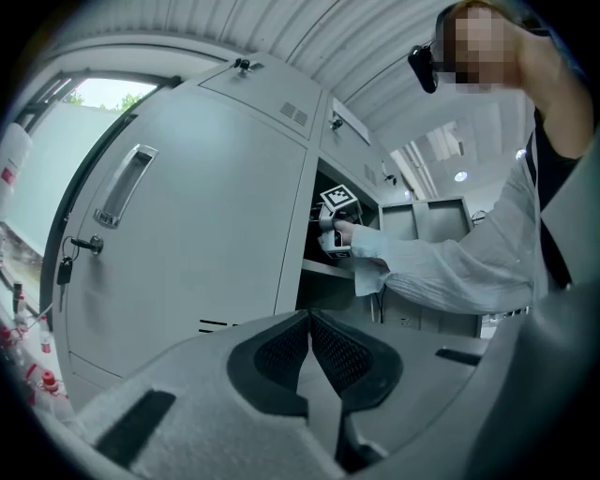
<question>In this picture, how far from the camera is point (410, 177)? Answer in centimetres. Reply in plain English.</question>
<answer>Point (410, 177) lies at roughly 383.0 centimetres from the camera.</answer>
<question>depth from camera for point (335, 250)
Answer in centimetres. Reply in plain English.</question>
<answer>The depth of point (335, 250) is 28.4 centimetres.</answer>
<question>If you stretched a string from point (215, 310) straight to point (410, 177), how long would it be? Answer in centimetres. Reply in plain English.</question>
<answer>Taking depth into account, point (215, 310) and point (410, 177) are 563.0 centimetres apart.</answer>
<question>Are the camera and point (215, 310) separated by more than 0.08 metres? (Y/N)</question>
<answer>Y</answer>
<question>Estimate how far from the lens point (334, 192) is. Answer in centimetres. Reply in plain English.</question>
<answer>The estimated depth of point (334, 192) from the camera is 31.4 centimetres.</answer>
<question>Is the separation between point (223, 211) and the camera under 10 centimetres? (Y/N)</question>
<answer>N</answer>
